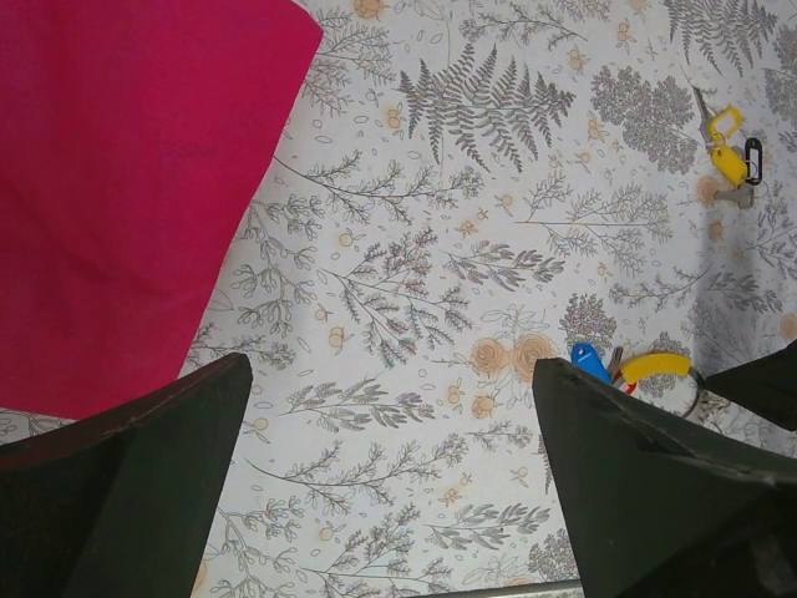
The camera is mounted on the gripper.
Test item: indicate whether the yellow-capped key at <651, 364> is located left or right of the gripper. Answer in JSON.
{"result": "right"}

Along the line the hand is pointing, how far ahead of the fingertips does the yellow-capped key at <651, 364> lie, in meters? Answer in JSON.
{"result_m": 0.149}

